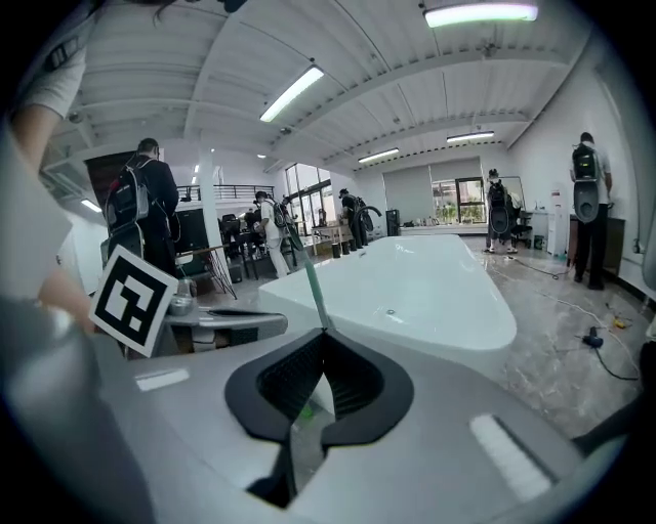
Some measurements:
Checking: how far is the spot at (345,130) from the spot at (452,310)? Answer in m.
Roughly 3.978 m.

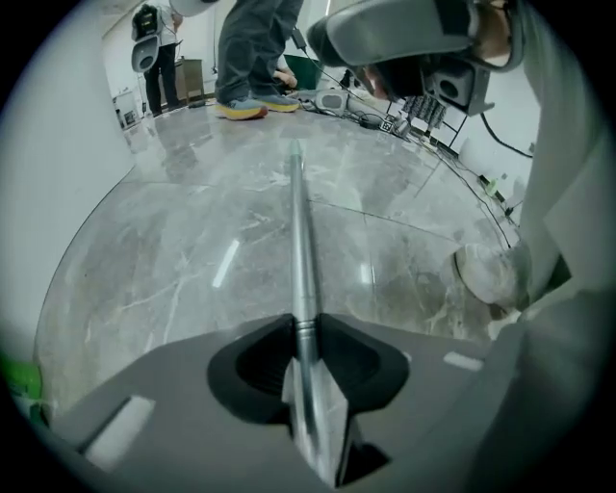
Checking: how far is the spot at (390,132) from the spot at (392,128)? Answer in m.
Roughly 0.028 m.

